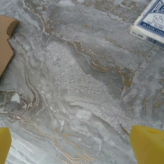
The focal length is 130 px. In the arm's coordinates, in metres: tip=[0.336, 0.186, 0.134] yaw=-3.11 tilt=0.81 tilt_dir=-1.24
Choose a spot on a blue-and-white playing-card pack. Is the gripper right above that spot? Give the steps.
Blue-and-white playing-card pack: at (157, 22)
Going straight down, the gripper lands at: (93, 129)
Gap right in the image ≈ 0.108 m
Gap up in the image ≈ 0.147 m
Image right, in the arm's axes = (cos(yaw), sin(yaw)) = (cos(-3.11), sin(-3.11)) = (-1.000, -0.032)
Image up, in the arm's axes = (-sin(yaw), cos(yaw)) = (0.032, -1.000)
Move = gap right × image right + gap up × image up = 0.108 × (-1.000, -0.032) + 0.147 × (0.032, -1.000) = (-0.103, -0.150) m
New position = tip + move = (0.336, 0.186) + (-0.103, -0.150) = (0.233, 0.036) m
Length of the move = √((-0.103)² + (-0.150)²) = 0.182 m
Lined up (within 0.02 m)? 0.182 ≥ 0.02, so no
